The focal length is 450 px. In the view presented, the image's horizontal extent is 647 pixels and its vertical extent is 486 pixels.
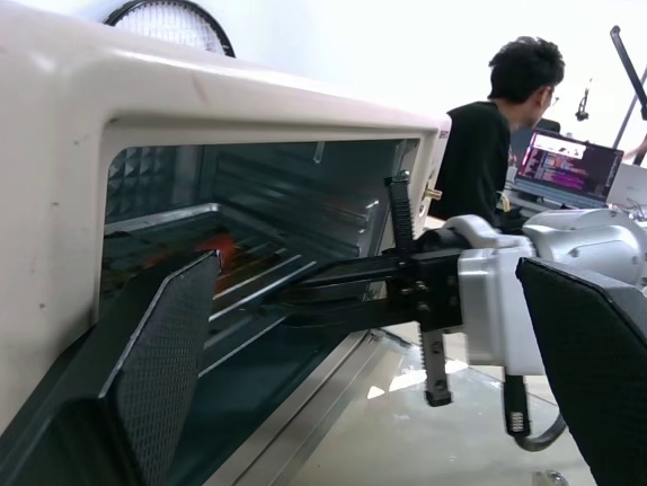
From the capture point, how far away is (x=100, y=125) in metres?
0.085

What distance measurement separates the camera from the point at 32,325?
79 mm

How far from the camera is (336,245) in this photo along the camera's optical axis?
0.384 metres

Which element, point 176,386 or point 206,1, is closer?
point 176,386

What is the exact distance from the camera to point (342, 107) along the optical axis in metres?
0.166

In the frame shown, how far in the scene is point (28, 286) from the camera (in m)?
0.078

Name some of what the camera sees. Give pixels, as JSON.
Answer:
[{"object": "person", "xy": [495, 139]}]

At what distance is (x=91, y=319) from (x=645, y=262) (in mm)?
241

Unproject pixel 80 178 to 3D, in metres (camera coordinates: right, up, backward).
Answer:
(-0.044, 0.012, -0.082)

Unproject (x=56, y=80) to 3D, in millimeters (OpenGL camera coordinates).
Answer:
(-46, 28, -77)

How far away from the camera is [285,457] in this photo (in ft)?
0.823

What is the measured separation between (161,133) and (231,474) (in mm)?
184

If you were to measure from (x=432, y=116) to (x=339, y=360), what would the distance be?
0.194 metres

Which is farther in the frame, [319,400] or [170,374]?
[319,400]

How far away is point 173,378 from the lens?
0.076 metres

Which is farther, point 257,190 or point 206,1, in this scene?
point 206,1

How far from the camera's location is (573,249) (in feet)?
0.675

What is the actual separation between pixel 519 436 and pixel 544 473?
13.9 cm
